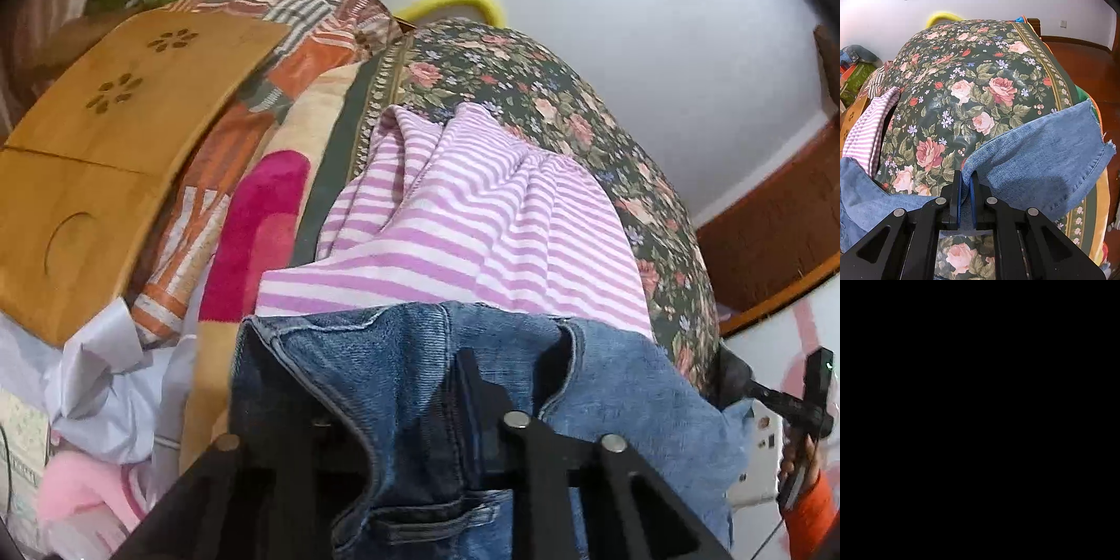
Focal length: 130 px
What distance is pixel <1040, 188> from the camera at, in millimeters?
Answer: 153 mm
What distance is the bed at <978, 71> from the camera at, in millimeters?
Answer: 233 mm
What distance is the green bag at <857, 80> from the camera at, in millimeters?
Answer: 900 mm
What distance is pixel <1021, 194> from the camera at, in millimeters?
Answer: 147 mm
